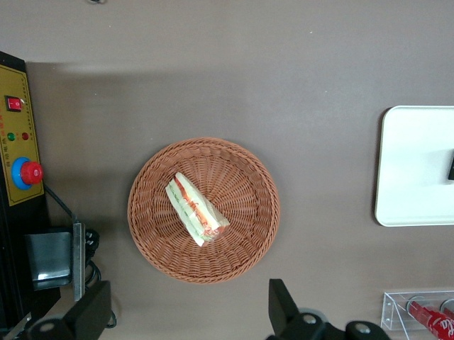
is the round reddish-brown basket thinner than 0.56 metres across
[A] No
[B] Yes
[B] Yes
Looking at this photo, what's the depth of the round reddish-brown basket?
[A] 0.887 metres
[B] 0.518 metres
[B] 0.518 metres
Estimate how far the sandwich near (196, 210) lies from the round reddish-brown basket near (245, 155) in the physical scene.
[A] 0.135 metres
[B] 0.196 metres
[A] 0.135 metres
Identify whichever of the tray and the sandwich lies farther from the camera.
[A] the sandwich
[B] the tray
[B] the tray
